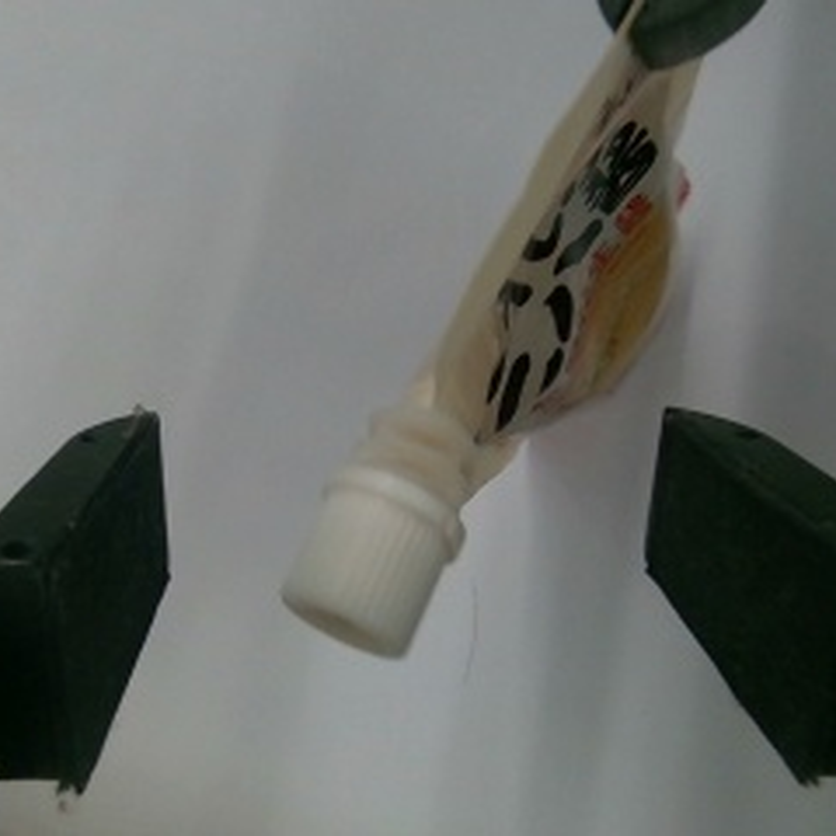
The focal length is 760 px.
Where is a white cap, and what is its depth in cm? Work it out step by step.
Position in the image: (384, 545)
Endpoints: (331, 635), (413, 481)
Span in pixels = √((413 - 331)² + (635 - 481)²) = 174 px
True span ≈ 2.2 cm
Depth = focal length × true span / span in pixels = 760 × 2.2 / 174 = 9.6 cm
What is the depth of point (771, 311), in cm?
22.7
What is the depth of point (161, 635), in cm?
25.3
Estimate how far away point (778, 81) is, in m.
0.244
